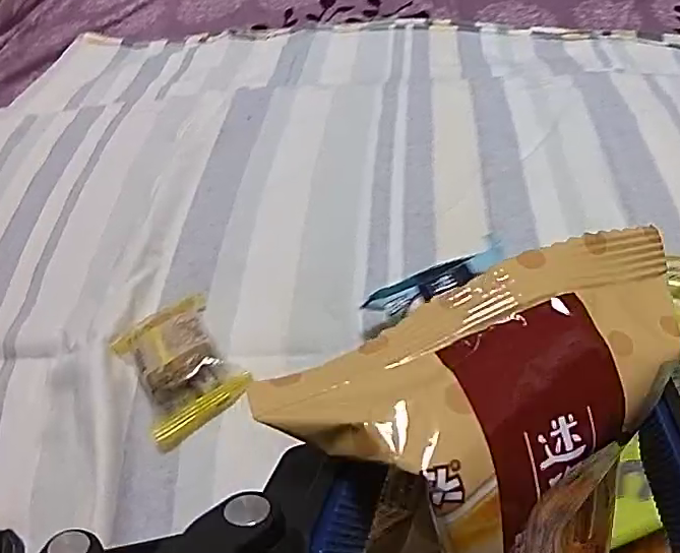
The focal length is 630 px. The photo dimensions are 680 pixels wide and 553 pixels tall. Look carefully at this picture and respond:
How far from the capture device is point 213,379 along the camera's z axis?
30.6 centimetres

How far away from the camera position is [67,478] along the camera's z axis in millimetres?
280

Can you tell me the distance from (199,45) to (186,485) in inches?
21.26

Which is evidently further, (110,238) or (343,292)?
(110,238)

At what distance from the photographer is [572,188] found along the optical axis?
14.32 inches

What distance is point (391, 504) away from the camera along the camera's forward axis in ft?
0.33

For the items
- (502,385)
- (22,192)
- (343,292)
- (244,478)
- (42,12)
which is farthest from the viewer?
(42,12)

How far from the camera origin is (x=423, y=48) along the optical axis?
62.1 centimetres

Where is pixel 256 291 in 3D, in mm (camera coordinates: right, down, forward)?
(-46, 8, 343)

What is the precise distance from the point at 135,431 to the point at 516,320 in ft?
0.81

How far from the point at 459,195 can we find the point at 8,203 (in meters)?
0.34

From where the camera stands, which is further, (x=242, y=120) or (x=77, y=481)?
(x=242, y=120)

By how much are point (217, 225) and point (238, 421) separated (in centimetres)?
13.8

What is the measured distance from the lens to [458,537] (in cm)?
8.4

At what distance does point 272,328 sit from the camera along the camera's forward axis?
323mm

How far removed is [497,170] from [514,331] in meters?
0.31

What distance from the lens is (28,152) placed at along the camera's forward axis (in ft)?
1.58

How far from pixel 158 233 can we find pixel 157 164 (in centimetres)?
7.8

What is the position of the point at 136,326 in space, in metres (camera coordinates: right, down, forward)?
(-0.115, 0.028, 0.336)

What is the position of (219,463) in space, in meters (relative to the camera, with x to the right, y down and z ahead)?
(-0.059, 0.084, 0.277)

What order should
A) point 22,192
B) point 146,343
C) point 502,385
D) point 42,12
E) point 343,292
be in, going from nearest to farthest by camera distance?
point 502,385 < point 146,343 < point 343,292 < point 22,192 < point 42,12

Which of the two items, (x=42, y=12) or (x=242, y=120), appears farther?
(x=42, y=12)

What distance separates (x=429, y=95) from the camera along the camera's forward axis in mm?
465
